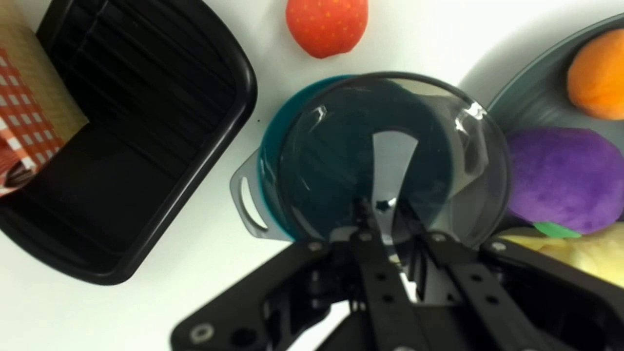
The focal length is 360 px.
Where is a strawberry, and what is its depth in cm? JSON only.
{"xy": [326, 27], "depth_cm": 22.2}
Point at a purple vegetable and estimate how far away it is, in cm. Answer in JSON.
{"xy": [566, 178], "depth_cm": 21.2}
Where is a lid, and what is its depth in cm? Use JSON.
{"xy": [331, 146], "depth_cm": 16.5}
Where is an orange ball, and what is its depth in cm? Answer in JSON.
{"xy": [599, 76], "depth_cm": 22.2}
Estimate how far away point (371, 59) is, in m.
0.267
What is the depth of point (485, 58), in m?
0.261
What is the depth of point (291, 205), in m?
0.180
